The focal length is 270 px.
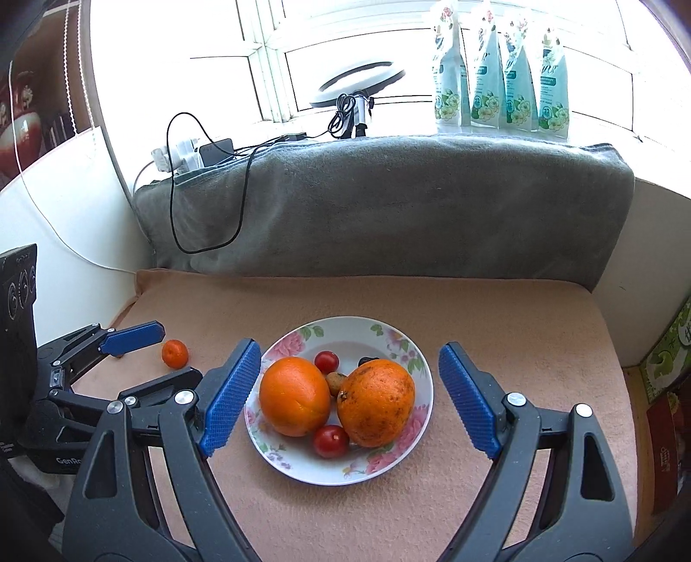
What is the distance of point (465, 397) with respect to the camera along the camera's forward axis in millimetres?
83

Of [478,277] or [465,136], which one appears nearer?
[465,136]

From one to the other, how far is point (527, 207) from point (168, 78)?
2.634 ft

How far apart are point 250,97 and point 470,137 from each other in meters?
0.98

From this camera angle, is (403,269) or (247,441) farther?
(403,269)

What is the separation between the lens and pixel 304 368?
0.723 ft

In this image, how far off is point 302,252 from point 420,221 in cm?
15.3

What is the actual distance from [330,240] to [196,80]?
75.8 centimetres

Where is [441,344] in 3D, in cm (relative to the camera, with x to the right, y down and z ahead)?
(10.4, 7.8, 27.4)

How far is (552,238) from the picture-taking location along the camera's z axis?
252mm

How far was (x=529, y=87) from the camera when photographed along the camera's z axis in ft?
0.88

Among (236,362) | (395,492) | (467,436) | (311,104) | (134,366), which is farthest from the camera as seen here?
(311,104)

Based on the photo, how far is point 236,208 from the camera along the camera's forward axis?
0.34m

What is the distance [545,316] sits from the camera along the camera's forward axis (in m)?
0.26

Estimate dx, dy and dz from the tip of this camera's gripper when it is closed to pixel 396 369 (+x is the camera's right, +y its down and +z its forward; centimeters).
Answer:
(3.7, 3.8, 6.7)

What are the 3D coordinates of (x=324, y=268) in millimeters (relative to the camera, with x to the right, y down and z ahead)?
(-32, -7, 359)

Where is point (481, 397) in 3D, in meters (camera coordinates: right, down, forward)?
(0.044, 0.041, 0.072)

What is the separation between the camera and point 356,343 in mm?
283

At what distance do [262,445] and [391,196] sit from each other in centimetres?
28.0

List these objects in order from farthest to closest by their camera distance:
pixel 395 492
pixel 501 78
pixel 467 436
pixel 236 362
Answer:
pixel 501 78
pixel 467 436
pixel 395 492
pixel 236 362

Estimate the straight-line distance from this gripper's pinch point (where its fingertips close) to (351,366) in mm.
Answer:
155

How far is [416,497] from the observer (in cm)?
15.5

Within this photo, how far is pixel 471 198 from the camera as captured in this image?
0.26 metres

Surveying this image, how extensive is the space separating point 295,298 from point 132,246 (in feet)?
1.38

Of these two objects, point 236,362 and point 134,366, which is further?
point 134,366

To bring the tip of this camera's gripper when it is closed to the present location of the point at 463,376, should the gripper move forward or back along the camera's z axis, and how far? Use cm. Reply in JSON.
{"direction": "back", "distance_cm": 4.2}

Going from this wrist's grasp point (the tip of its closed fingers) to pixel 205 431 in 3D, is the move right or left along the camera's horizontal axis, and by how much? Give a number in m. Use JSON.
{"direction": "left", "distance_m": 0.044}
